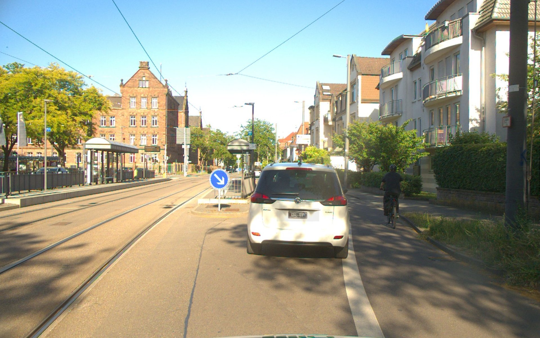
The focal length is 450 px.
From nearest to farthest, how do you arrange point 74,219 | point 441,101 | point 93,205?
point 74,219, point 93,205, point 441,101

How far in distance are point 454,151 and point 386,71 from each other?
21152 millimetres

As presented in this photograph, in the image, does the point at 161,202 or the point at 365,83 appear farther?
the point at 365,83

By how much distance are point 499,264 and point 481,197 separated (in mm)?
9416

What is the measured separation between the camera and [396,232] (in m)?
11.6

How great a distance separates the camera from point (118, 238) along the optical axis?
9949mm

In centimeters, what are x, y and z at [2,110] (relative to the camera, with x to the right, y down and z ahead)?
(-3037, -595, 5062)

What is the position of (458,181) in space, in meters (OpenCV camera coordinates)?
(7.04, 0.54, 17.34)

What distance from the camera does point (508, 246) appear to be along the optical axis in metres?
7.88

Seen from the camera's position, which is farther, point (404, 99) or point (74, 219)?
point (404, 99)

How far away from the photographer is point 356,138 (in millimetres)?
34541

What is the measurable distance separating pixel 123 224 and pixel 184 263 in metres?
5.65

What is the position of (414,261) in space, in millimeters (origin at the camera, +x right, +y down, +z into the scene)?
(2468, 1590, 7993)

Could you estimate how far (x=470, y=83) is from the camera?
24.9 meters

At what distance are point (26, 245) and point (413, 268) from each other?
24.2 feet

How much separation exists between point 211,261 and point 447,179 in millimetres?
13498

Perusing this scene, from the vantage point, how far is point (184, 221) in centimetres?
1294

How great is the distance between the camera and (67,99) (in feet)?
173

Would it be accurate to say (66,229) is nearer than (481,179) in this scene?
Yes

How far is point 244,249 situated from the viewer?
8573mm

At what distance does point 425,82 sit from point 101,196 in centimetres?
2177

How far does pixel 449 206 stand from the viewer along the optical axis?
56.5ft

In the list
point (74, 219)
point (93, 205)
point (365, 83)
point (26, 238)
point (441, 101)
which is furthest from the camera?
point (365, 83)
